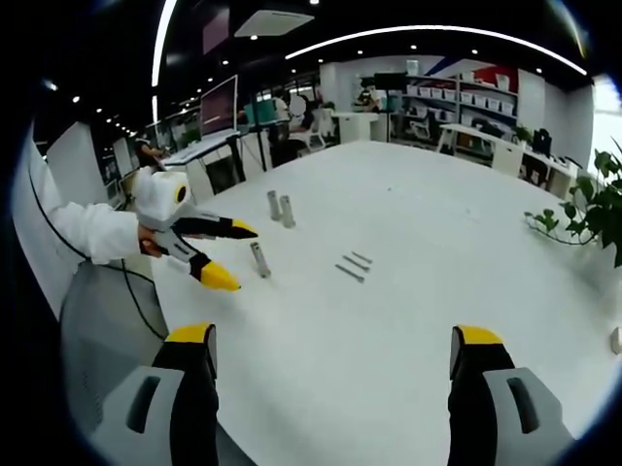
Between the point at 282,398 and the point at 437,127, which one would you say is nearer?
the point at 282,398

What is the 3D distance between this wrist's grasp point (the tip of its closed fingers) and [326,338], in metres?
0.117

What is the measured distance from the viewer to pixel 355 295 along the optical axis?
0.275 metres

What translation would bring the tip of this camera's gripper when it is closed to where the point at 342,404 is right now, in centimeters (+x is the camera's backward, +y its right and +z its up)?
(-3.3, 1.5, -11.0)

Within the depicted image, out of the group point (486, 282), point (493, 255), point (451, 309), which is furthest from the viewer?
point (493, 255)

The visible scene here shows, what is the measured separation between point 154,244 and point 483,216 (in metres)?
0.656

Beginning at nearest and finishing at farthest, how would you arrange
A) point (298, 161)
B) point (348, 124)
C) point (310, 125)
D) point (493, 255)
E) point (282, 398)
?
point (282, 398) → point (493, 255) → point (298, 161) → point (310, 125) → point (348, 124)

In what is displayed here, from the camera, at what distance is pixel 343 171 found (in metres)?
0.674

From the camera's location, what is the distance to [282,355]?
210 millimetres

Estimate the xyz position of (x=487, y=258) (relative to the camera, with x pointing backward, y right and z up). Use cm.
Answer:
(-28.9, 30.0, -3.9)

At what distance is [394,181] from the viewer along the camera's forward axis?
1.892 ft

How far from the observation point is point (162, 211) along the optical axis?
0.628 feet

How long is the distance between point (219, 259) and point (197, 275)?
0.585 feet

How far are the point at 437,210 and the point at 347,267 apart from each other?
281mm

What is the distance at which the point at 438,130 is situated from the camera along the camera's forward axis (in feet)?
11.589

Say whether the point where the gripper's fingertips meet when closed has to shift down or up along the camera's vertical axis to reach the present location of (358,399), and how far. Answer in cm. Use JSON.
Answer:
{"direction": "down", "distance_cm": 10.6}

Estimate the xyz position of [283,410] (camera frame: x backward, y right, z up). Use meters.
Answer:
(-0.155, -0.043, -0.181)

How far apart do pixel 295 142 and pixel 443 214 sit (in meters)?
2.483

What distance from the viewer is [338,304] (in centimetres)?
26.6

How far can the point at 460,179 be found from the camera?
0.579 metres

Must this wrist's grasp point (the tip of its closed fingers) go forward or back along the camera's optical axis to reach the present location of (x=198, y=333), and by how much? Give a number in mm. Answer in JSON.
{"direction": "back", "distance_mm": 42}

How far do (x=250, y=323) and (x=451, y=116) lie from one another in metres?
5.868

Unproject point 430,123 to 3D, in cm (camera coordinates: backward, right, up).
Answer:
(-356.9, 231.7, 249.0)

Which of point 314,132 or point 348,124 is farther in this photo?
point 348,124

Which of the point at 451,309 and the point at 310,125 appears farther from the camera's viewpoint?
the point at 310,125

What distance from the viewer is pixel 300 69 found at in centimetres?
460.1

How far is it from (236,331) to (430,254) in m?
0.324
